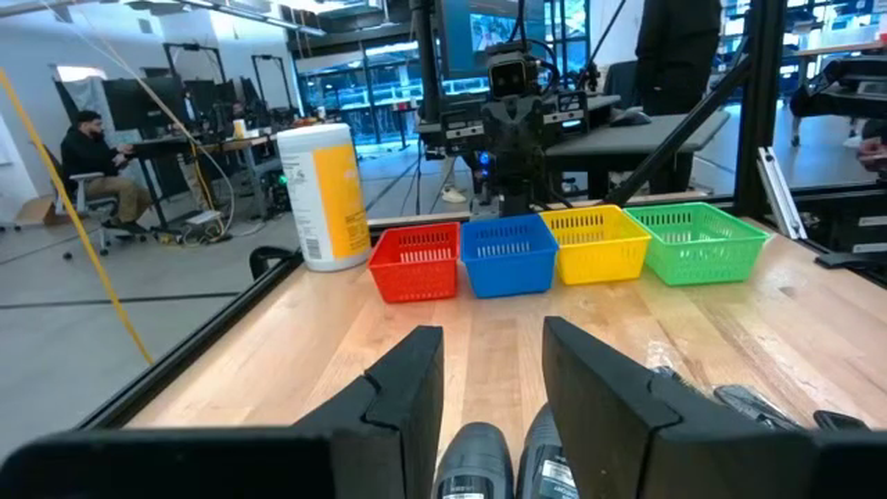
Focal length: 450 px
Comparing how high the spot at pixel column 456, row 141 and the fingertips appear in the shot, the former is higher.
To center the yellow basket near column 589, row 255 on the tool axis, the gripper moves 15 cm right and 12 cm down.
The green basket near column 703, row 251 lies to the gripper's right.
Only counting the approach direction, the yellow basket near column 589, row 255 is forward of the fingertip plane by 39 cm.
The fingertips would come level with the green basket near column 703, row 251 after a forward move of 35 cm.
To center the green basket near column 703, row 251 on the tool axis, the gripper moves 26 cm right and 10 cm down.
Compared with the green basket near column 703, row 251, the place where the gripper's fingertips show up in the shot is lower.
